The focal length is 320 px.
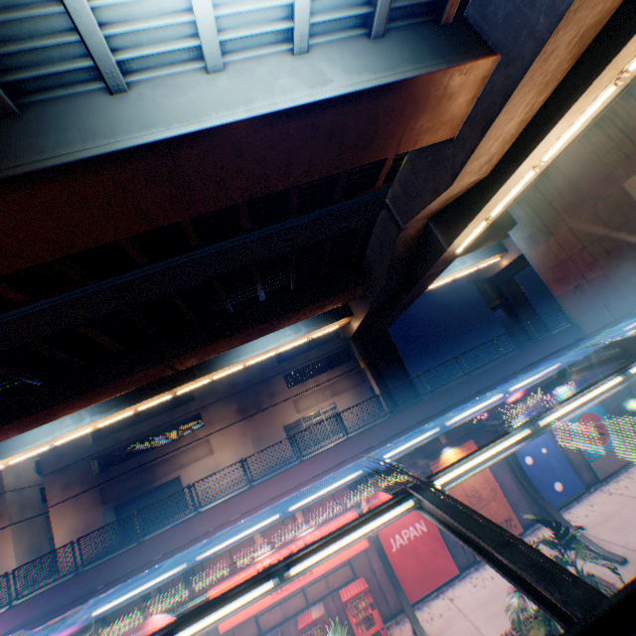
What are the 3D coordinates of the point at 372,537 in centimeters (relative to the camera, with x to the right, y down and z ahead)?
(217, 877, 1273)

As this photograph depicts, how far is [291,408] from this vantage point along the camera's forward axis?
35.4 m

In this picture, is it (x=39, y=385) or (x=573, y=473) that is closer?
(x=39, y=385)

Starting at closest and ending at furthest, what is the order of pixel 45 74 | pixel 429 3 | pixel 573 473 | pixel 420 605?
pixel 45 74
pixel 429 3
pixel 420 605
pixel 573 473

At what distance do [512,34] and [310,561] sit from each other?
1035 centimetres

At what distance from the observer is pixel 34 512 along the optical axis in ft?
107

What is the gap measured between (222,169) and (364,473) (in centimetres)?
817

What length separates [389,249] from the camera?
47.4 feet

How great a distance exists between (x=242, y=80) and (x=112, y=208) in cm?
350

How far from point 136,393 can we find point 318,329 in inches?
476

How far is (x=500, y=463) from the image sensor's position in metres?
15.6

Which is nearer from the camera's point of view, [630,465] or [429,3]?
[429,3]

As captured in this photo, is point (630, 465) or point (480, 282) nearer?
point (630, 465)

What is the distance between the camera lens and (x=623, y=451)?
52.8 ft

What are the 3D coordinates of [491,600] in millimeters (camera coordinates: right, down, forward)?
(6463, 10537, 11852)

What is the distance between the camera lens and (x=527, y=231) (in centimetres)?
1914

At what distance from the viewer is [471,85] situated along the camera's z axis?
24.3ft

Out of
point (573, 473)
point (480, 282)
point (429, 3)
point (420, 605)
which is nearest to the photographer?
point (429, 3)

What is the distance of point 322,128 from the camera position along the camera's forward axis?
6.67 metres

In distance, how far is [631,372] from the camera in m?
6.22

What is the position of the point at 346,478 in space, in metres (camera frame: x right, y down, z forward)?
(0.74, 4.17, 8.27)

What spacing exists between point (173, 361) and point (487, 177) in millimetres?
14927

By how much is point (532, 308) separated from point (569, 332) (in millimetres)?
12450
